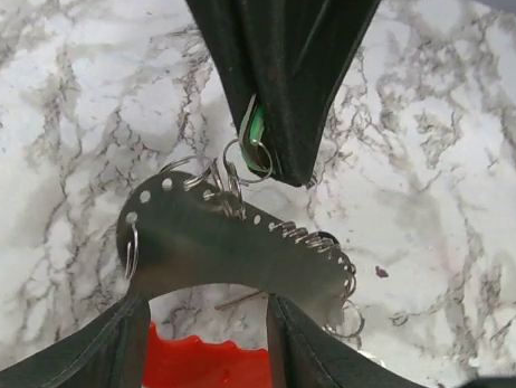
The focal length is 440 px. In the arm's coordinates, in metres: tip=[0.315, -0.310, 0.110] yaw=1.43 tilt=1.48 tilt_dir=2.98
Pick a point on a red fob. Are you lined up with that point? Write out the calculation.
Red fob: at (207, 371)
Spot straight below the gripper: (194, 353)
Gap right in the picture ≈ 0.007 m
Gap up in the picture ≈ -0.003 m
Picture right, in the arm's axes = (cos(yaw), sin(yaw)) = (cos(1.43), sin(1.43)) = (0.140, 0.990)
Picture up, in the arm's axes = (-sin(yaw), cos(yaw)) = (-0.990, 0.140)
Move = gap right × picture right + gap up × picture up = 0.007 × (0.140, 0.990) + (-0.003) × (-0.990, 0.140) = (0.004, 0.007) m
Target = tip + move = (0.315, -0.310) + (0.004, 0.007) = (0.319, -0.303) m
Length of the move = √(0.004² + 0.007²) = 0.008 m
Lined up (within 0.02 m)? 0.008 < 0.02, so yes
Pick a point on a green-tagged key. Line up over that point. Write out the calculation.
Green-tagged key: at (254, 130)
Spot straight below the gripper: (194, 353)
Gap right in the picture ≈ 0.010 m
Gap up in the picture ≈ 0.049 m
Picture right, in the arm's axes = (cos(yaw), sin(yaw)) = (cos(1.43), sin(1.43)) = (0.140, 0.990)
Picture up, in the arm's axes = (-sin(yaw), cos(yaw)) = (-0.990, 0.140)
Move = gap right × picture right + gap up × picture up = 0.010 × (0.140, 0.990) + 0.049 × (-0.990, 0.140) = (-0.047, 0.017) m
Target = tip + move = (0.315, -0.310) + (-0.047, 0.017) = (0.268, -0.293) m
Length of the move = √((-0.047)² + 0.017²) = 0.050 m
Lined up already (within 0.02 m)? 0.050 ≥ 0.02, so no
